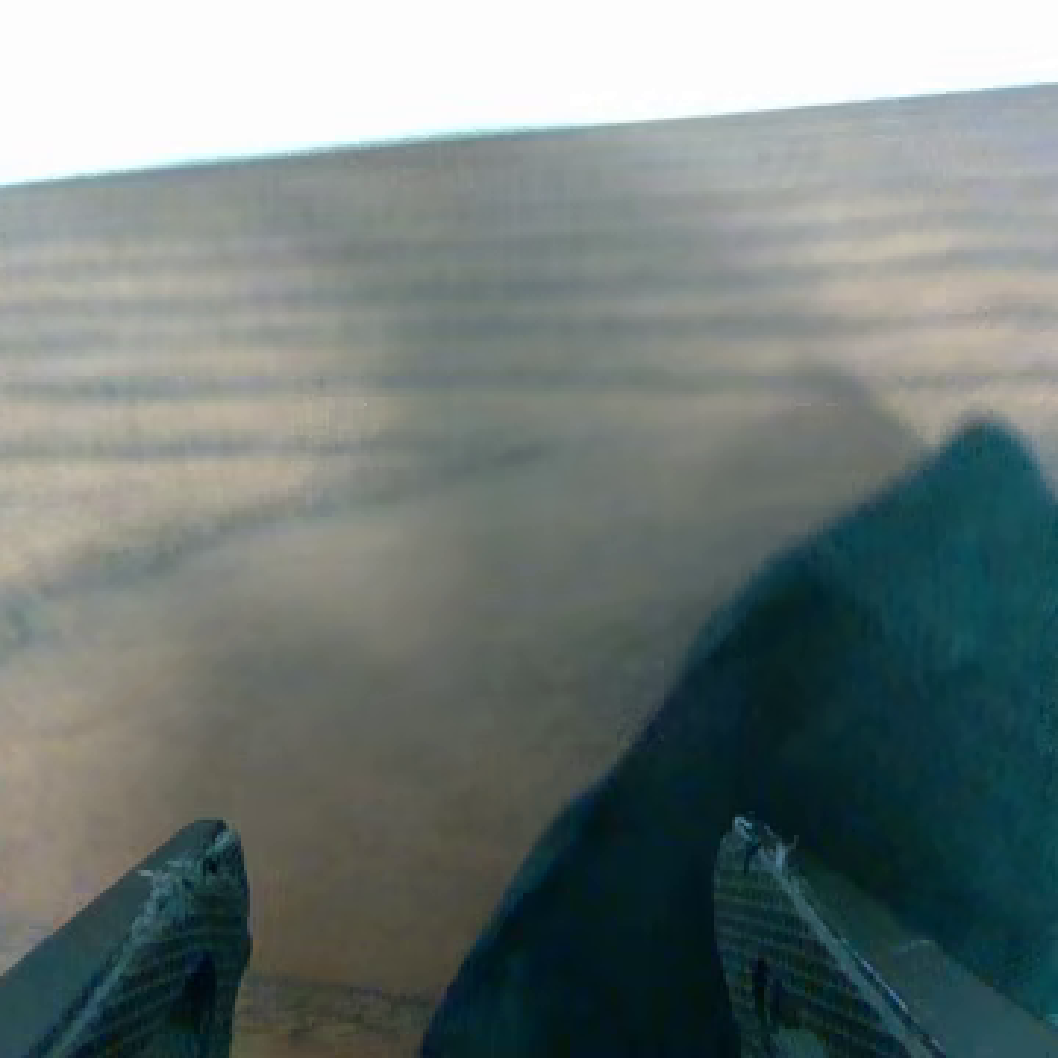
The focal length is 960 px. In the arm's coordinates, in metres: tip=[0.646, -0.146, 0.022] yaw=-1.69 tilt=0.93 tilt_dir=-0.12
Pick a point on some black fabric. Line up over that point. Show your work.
Black fabric: at (994, 689)
Where the gripper would land: (476, 892)
Error right in the image ≈ 0.066 m
Error up in the image ≈ 0.024 m
Image right, in the arm's axes = (cos(yaw), sin(yaw)) = (cos(-1.69), sin(-1.69)) = (-0.119, -0.993)
Image up, in the arm's axes = (-sin(yaw), cos(yaw)) = (0.993, -0.119)
Move = error right × image right + error up × image up = 0.066 × (-0.119, -0.993) + 0.024 × (0.993, -0.119) = (0.016, -0.068) m
Target = tip + move = (0.646, -0.146) + (0.016, -0.068) = (0.662, -0.214) m
Distance to move = √(0.016² + (-0.068)²) = 0.070 m
Lined up already (within 0.02 m)? 0.070 ≥ 0.02, so no
